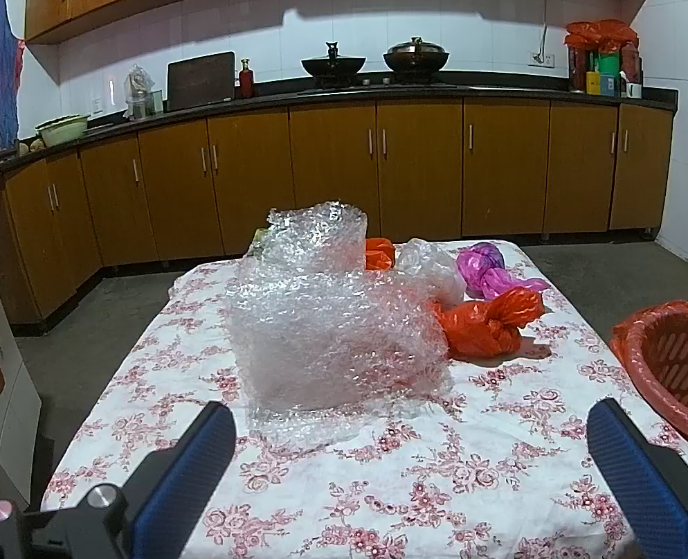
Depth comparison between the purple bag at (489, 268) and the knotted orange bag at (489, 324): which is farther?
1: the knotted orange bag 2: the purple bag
2
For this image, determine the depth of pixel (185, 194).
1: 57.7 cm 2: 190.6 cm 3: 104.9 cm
2
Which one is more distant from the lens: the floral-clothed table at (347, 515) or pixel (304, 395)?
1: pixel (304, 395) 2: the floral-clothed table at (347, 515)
1
